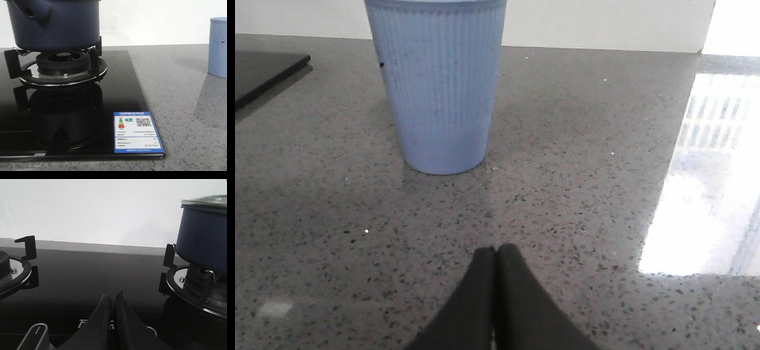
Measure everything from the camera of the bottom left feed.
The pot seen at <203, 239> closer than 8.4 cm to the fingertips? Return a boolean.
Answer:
false
